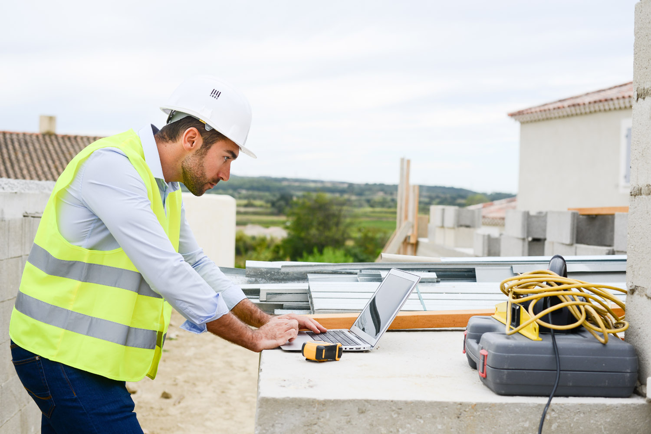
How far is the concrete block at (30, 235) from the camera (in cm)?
398.2
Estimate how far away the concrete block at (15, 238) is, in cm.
375.0
